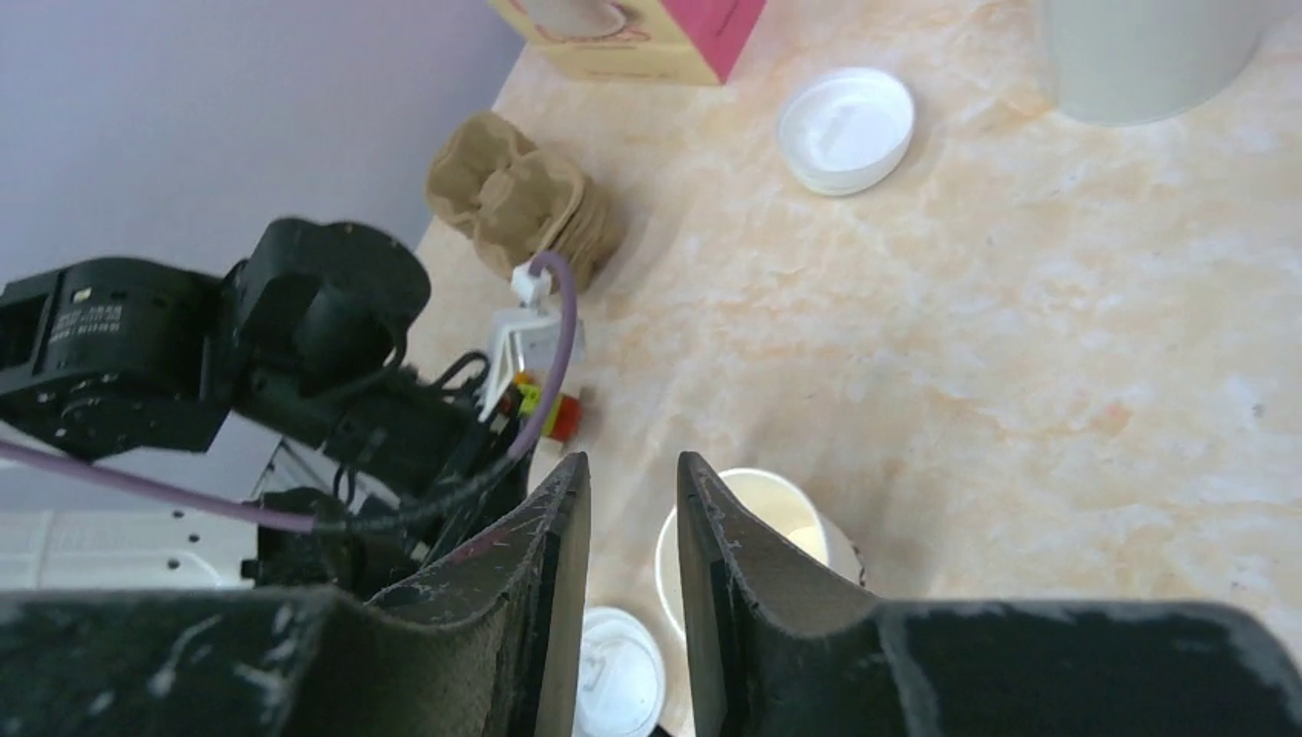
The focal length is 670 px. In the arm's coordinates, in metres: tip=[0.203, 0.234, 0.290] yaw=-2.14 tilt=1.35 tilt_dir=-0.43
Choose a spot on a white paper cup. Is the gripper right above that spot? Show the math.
White paper cup: pixel (774, 499)
Going straight down, the gripper lands at: (913, 596)
Offset right in the image ≈ -0.041 m
Offset up in the image ≈ 0.039 m
Image right, in the arm's axes = (cos(yaw), sin(yaw)) = (cos(-2.14), sin(-2.14)) = (-0.539, -0.842)
Image up, in the arm's axes = (-sin(yaw), cos(yaw)) = (0.842, -0.539)
Move = offset right × image right + offset up × image up = -0.041 × (-0.539, -0.842) + 0.039 × (0.842, -0.539) = (0.055, 0.014) m
Target = tip + move = (0.203, 0.234) + (0.055, 0.014) = (0.258, 0.248) m
Distance to move = √(0.055² + 0.014²) = 0.057 m
Lined up (within 0.02 m)? 0.057 ≥ 0.02, so no
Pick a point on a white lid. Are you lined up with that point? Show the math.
White lid: pixel (848, 115)
Going straight down, the gripper lands at: (913, 596)
Offset right in the image ≈ 0.016 m, ignoring height (the point only appears left of the landing spot because of the viewpoint)
Offset up in the image ≈ 0.312 m
Image right, in the arm's axes = (cos(yaw), sin(yaw)) = (cos(-2.14), sin(-2.14)) = (-0.539, -0.842)
Image up, in the arm's axes = (-sin(yaw), cos(yaw)) = (0.842, -0.539)
Move = offset right × image right + offset up × image up = 0.016 × (-0.539, -0.842) + 0.312 × (0.842, -0.539) = (0.254, -0.182) m
Target = tip + move = (0.203, 0.234) + (0.254, -0.182) = (0.457, 0.052) m
Distance to move = √(0.254² + (-0.182)²) = 0.312 m
Lined up (within 0.02 m)? 0.312 ≥ 0.02, so no
